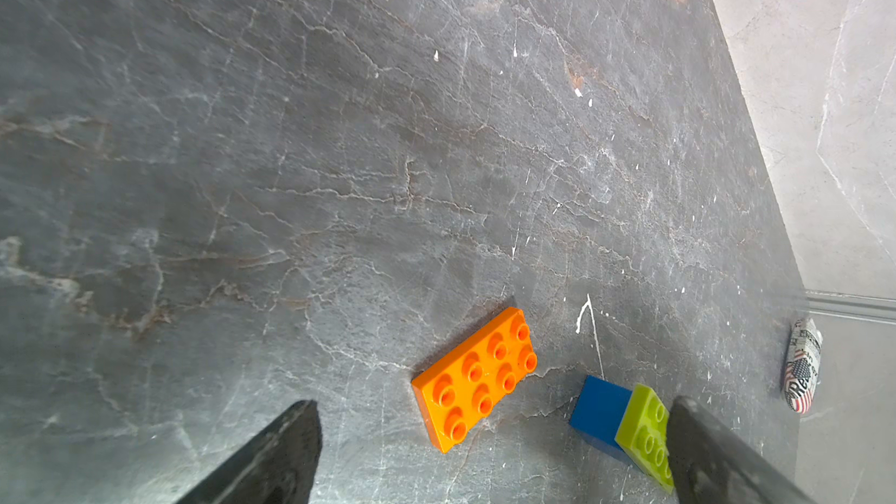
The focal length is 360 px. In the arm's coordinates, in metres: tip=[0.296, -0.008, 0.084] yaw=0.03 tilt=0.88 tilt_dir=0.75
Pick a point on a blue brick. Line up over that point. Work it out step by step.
Blue brick: pixel (600, 407)
Where the gripper would land: (376, 361)
Error right in the image ≈ 0.137 m
Error up in the image ≈ -0.049 m
Image right, in the arm's axes = (cos(yaw), sin(yaw)) = (cos(0.03), sin(0.03)) = (1.000, 0.030)
Image up, in the arm's axes = (-sin(yaw), cos(yaw)) = (-0.030, 1.000)
Move = error right × image right + error up × image up = 0.137 × (1.000, 0.030) + (-0.049) × (-0.030, 1.000) = (0.138, -0.045) m
New position = tip + move = (0.296, -0.008) + (0.138, -0.045) = (0.434, -0.053) m
Distance to move = √(0.138² + (-0.045)²) = 0.145 m
Lined up already (within 0.02 m)? 0.145 ≥ 0.02, so no
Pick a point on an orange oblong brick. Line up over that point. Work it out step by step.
Orange oblong brick: pixel (467, 382)
Where the gripper would land: (376, 361)
Error right in the image ≈ 0.039 m
Error up in the image ≈ -0.014 m
Image right, in the arm's axes = (cos(yaw), sin(yaw)) = (cos(0.03), sin(0.03)) = (1.000, 0.030)
Image up, in the arm's axes = (-sin(yaw), cos(yaw)) = (-0.030, 1.000)
Move = error right × image right + error up × image up = 0.039 × (1.000, 0.030) + (-0.014) × (-0.030, 1.000) = (0.039, -0.013) m
New position = tip + move = (0.296, -0.008) + (0.039, -0.013) = (0.335, -0.021) m
Distance to move = √(0.039² + (-0.013)²) = 0.041 m
Lined up already (within 0.02 m)? 0.041 ≥ 0.02, so no
